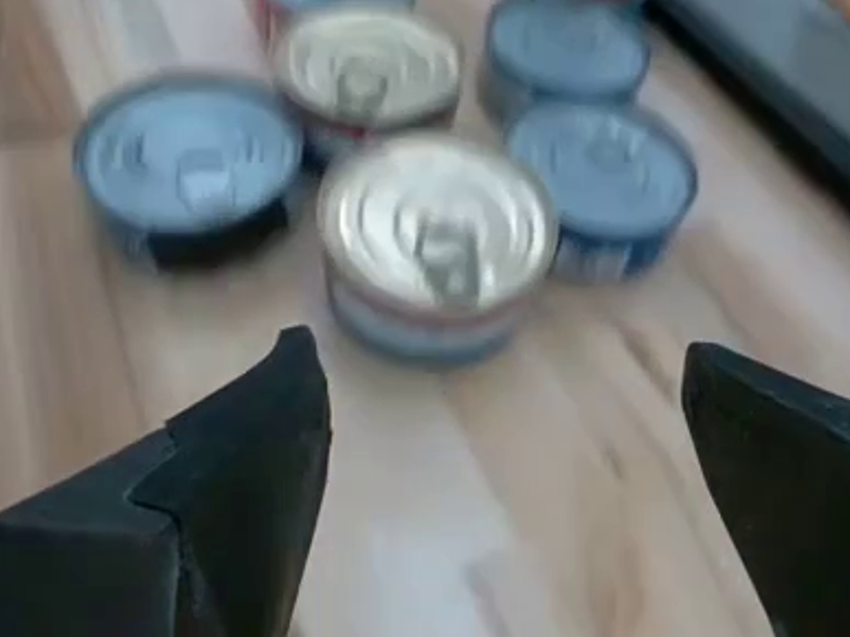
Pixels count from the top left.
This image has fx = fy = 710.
How much distance separates the camera from the blue-sided tin near x=187, y=143? I need it in centimeters.
27.8

How much is the width of the blue-sided tin near x=187, y=143? I need it in centimeters.
8.1

